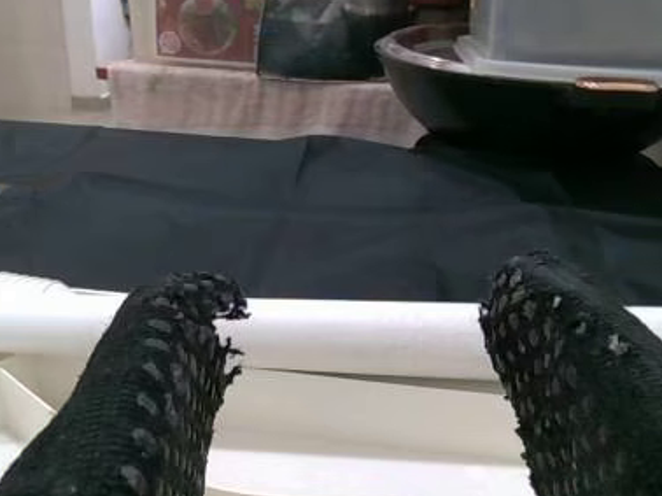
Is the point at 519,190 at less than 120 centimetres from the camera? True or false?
true

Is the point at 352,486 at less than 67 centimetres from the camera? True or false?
true

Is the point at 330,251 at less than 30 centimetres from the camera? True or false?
false

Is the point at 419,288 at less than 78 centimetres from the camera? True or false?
true

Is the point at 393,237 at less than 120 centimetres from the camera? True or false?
true

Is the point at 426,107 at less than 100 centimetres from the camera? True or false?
true

